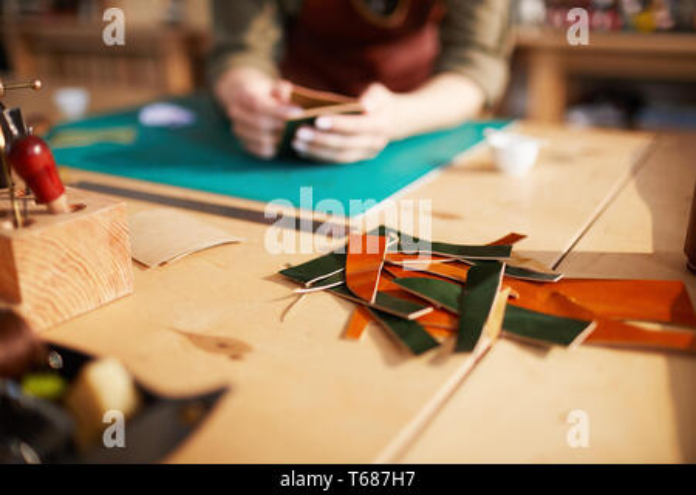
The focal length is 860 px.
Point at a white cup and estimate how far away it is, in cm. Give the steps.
Location: (512, 150)
Edges: (484, 133), (534, 163)
Size in pixels = sqrt((534 - 484)**2 + (163 - 133)**2) = 58 px
Actual size ~ 6.8 cm
Depth = focal length * actual size / size in pixels = 860 * 6.8 / 58 = 100.8 cm
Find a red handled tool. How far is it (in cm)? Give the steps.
Location: (39, 172)
Edges: (19, 138), (62, 212)
Size in pixels = sqrt((62 - 19)**2 + (212 - 138)**2) = 86 px
Actual size ~ 6.2 cm
Depth = focal length * actual size / size in pixels = 860 * 6.2 / 86 = 62.0 cm
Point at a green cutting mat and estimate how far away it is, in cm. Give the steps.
Location: (252, 175)
Edges: (54, 150), (503, 126)
Size in pixels = sqrt((503 - 54)**2 + (150 - 126)**2) = 450 px
Actual size ~ 55.9 cm
Depth = focal length * actual size / size in pixels = 860 * 55.9 / 450 = 106.8 cm
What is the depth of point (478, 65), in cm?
133.6
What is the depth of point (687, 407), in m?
0.57
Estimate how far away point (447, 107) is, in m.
1.25
